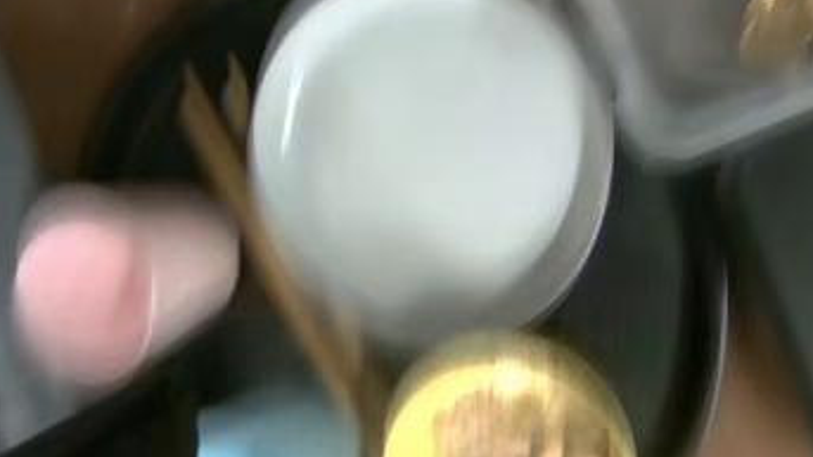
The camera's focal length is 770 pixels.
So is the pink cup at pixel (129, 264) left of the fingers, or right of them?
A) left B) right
A)
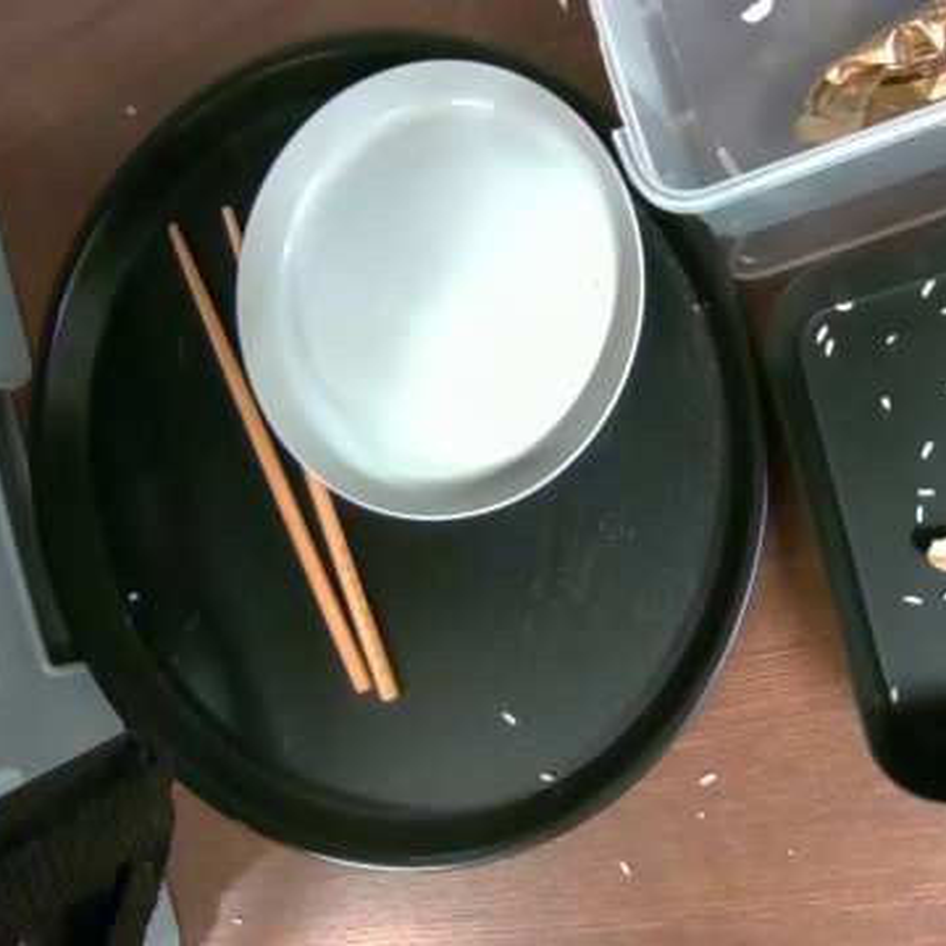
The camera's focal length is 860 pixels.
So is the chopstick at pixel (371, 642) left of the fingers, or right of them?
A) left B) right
A)
